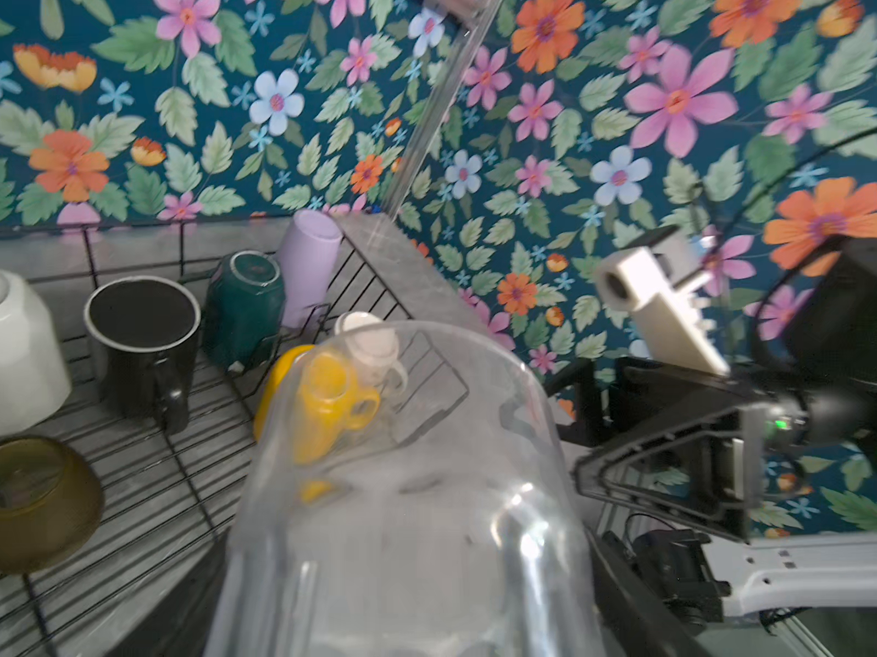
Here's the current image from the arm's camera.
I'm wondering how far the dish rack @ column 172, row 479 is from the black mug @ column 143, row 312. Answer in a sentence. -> The distance of the black mug @ column 143, row 312 from the dish rack @ column 172, row 479 is about 154 mm.
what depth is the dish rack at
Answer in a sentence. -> The camera sees the dish rack at a depth of 351 mm.
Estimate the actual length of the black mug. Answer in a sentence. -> The real-world length of the black mug comes to approximately 122 mm.
